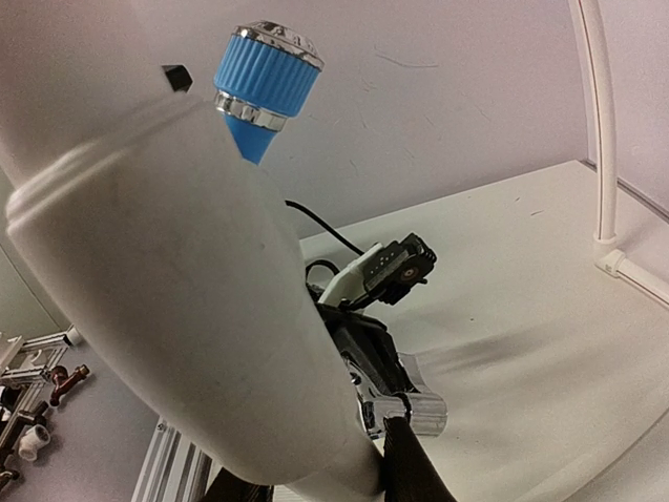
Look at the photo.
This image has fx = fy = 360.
### Camera distance of pixel (454, 30)? Use centimeters.
around 55.8cm

### Could you estimate how far pixel (395, 46) is from the camera? Use centimeters.
around 57.8cm

### Tell me the distance from the viewpoint to pixel (47, 419). Use centimeters.
around 47.9cm

### Tell which is farther away: pixel (37, 361) or pixel (521, 350).
pixel (37, 361)

### Tell me the distance from the viewpoint to pixel (188, 479). Use centimeters.
around 33.0cm

